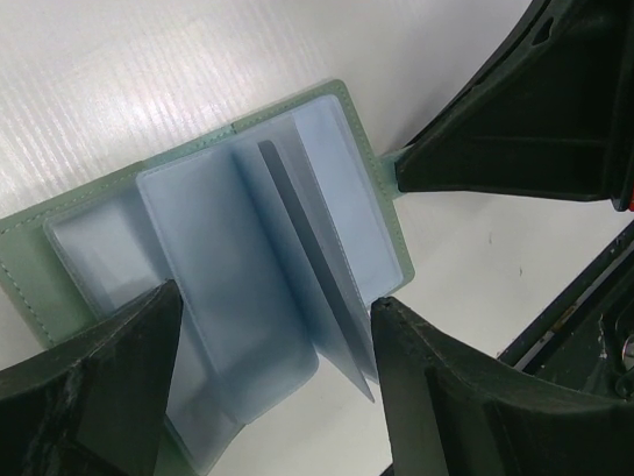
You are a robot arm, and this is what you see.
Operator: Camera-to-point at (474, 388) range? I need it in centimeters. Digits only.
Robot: 7.4
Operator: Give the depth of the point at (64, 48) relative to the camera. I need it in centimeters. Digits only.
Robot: 15.4
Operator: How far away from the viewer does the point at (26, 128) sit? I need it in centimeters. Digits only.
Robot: 14.8
